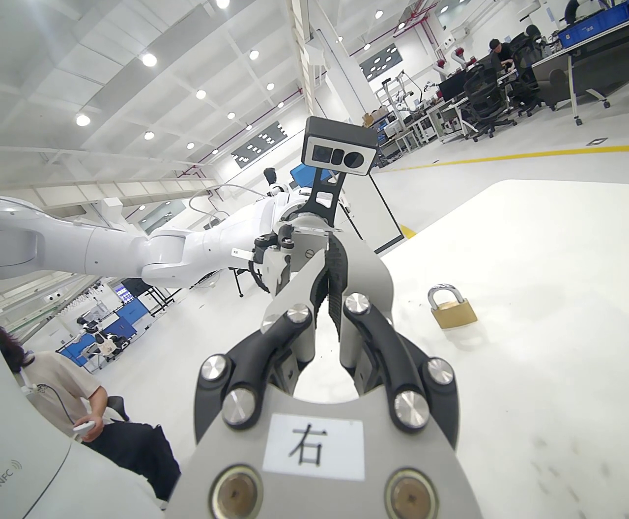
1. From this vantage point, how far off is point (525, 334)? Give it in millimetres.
228
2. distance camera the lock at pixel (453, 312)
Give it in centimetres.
28.0
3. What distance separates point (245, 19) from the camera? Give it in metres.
3.208
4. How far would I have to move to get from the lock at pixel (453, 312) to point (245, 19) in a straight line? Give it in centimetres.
472.7
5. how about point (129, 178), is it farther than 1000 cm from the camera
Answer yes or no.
No.
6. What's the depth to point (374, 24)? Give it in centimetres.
496.2
